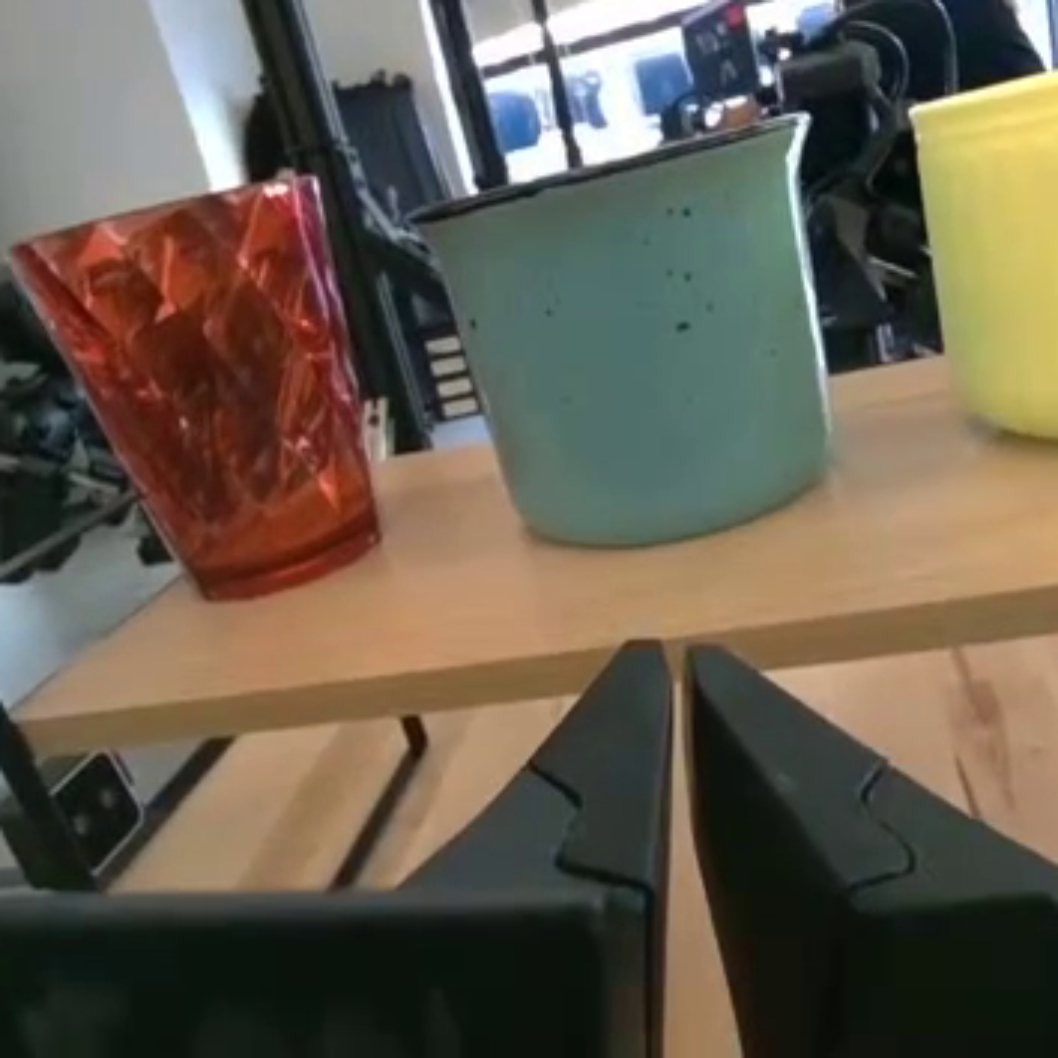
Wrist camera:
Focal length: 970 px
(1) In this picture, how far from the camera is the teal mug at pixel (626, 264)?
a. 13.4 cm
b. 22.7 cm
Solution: b
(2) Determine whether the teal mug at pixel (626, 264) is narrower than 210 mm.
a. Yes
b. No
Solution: a
